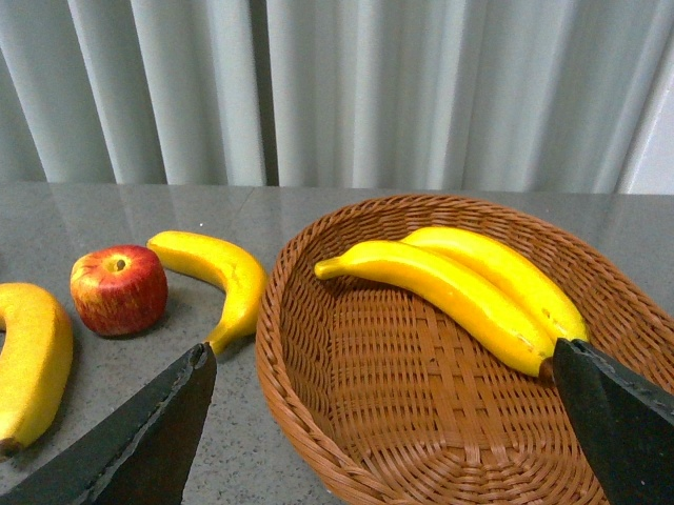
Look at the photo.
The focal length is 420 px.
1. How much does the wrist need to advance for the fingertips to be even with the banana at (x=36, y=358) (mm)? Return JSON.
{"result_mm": 127}
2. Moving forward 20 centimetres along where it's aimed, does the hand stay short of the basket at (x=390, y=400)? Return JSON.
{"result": false}
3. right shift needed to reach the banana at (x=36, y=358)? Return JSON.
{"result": false}
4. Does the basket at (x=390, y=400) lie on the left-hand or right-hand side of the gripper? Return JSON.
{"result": "right"}
